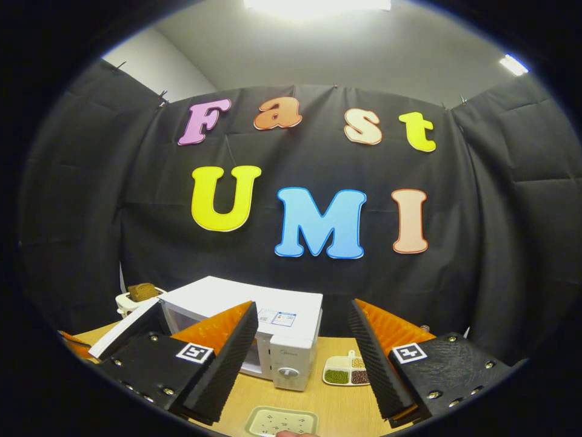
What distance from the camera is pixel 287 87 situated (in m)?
0.799

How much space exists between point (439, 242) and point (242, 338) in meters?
0.830

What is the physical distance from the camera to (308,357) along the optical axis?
259mm

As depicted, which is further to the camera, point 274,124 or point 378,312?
point 274,124

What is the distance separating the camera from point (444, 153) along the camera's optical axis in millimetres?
656

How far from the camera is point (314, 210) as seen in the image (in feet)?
2.333

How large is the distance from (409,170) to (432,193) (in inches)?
5.89

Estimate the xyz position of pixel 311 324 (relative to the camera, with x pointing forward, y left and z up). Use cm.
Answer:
(34.8, -3.9, -25.1)

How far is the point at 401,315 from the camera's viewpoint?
0.611 metres

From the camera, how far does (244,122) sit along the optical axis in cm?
77.9

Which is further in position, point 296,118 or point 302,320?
point 296,118

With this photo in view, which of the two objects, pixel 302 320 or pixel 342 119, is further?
pixel 342 119

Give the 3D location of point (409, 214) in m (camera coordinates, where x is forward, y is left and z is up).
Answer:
(0.664, -0.467, 0.020)

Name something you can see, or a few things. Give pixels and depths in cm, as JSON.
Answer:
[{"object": "microwave", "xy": [285, 328], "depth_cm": 32.8}]

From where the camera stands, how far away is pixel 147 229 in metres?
0.763

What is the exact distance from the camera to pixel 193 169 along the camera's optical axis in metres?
0.774

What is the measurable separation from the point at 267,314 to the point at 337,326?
43.6 centimetres

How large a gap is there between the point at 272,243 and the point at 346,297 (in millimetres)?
370
